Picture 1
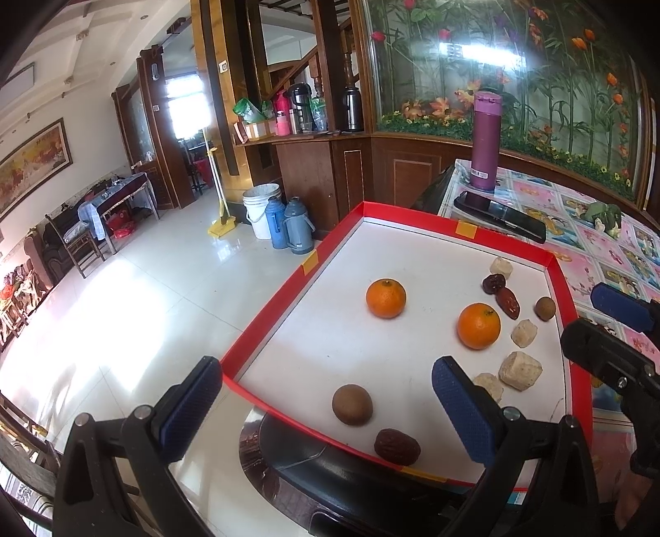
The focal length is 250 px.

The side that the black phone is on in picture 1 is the right.
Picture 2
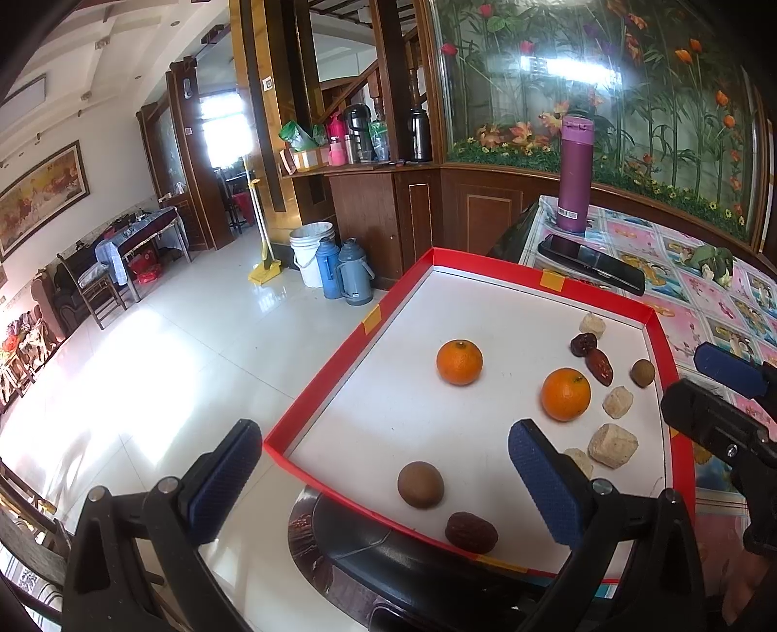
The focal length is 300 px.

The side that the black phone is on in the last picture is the right.
